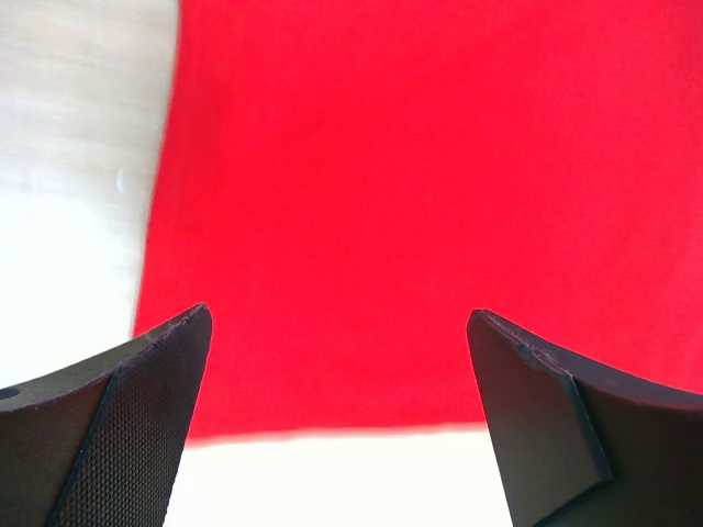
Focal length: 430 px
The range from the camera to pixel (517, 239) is 318 mm.
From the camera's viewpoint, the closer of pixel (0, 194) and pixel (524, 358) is pixel (524, 358).
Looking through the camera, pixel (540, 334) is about 339 mm away.
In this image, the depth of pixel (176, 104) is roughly 244 mm.
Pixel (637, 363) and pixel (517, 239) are 166 mm apart.
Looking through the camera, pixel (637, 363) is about 364 mm away.
